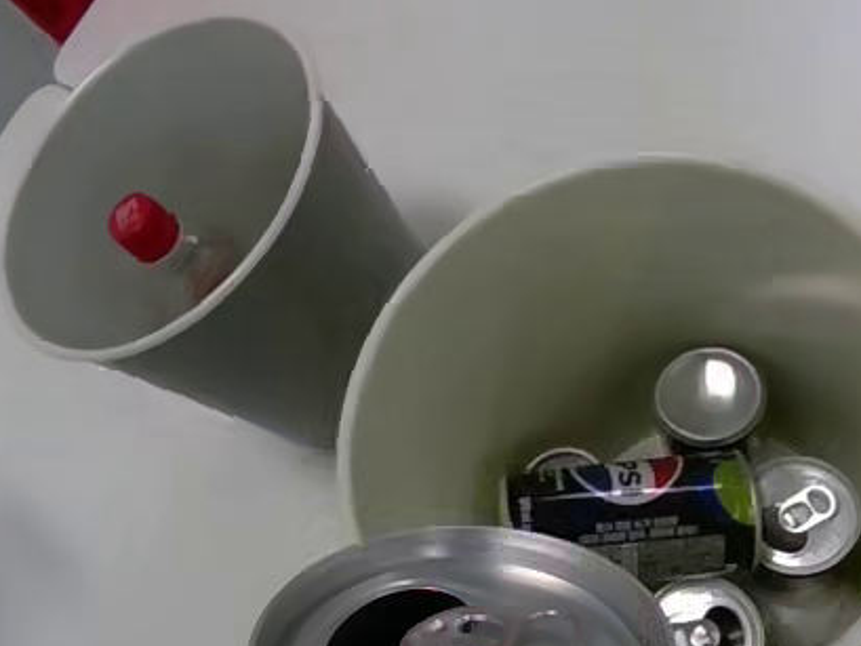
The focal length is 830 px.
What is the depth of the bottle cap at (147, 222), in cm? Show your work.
Real size ~ 3.1 cm
Edge pixels: (125, 249), (162, 206)
Apparent size = sqrt((162 - 125)**2 + (249 - 206)**2) = 57 px
Depth = focal length * real size / apparent size = 830 * 3.1 / 57 = 45.1 cm
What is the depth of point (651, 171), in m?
0.315
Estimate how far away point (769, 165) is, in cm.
53.5
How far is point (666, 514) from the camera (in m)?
0.353
